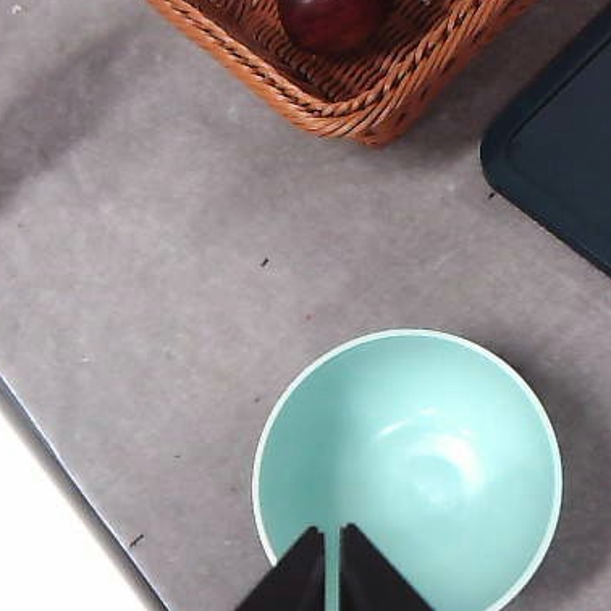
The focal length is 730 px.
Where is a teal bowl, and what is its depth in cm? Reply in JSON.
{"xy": [406, 474], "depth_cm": 33.5}
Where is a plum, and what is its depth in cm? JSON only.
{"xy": [332, 15], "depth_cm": 36.7}
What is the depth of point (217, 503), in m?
0.357
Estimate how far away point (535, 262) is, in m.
0.347
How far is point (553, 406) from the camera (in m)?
0.325
